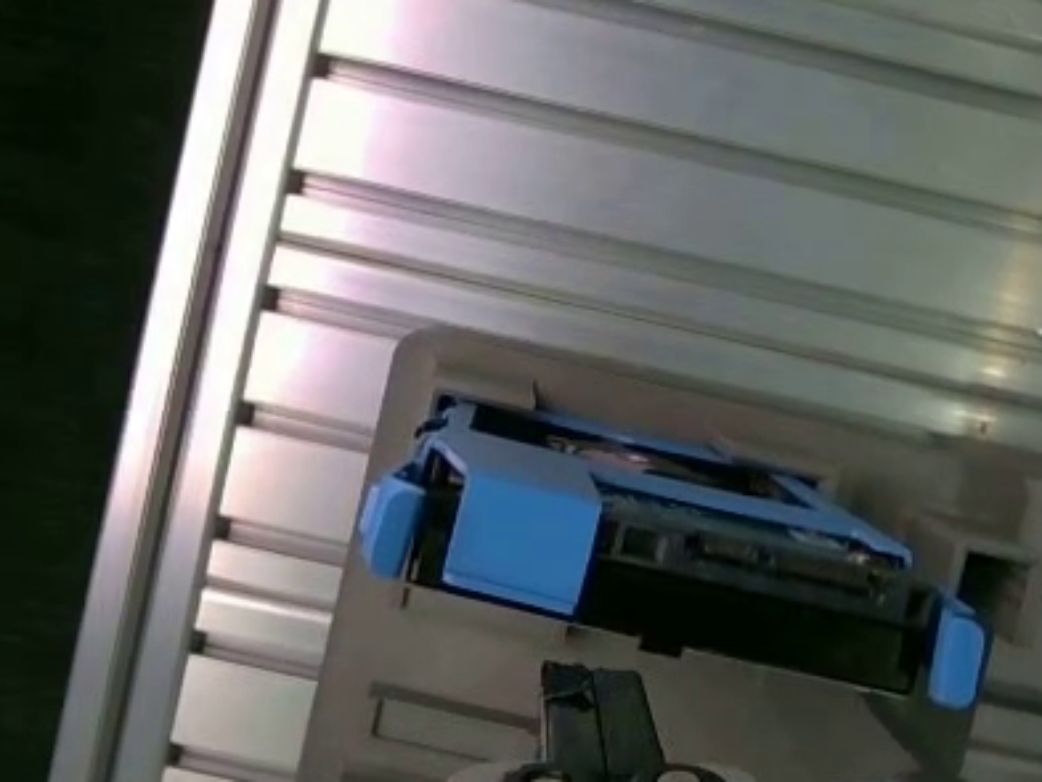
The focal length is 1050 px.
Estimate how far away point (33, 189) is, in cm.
115.3
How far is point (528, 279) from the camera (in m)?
0.35
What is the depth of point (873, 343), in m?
0.35
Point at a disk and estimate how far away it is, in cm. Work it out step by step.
Position in the image: (743, 565)
Edges: (392, 474), (983, 625)
Apparent size = sqrt((983 - 392)^2 + (625 - 474)^2) = 610 px
Physical size: about 11.3 cm
Distance from the camera = focal length * physical size / apparent size = 1050 * 11.3 / 610 = 19.5 cm
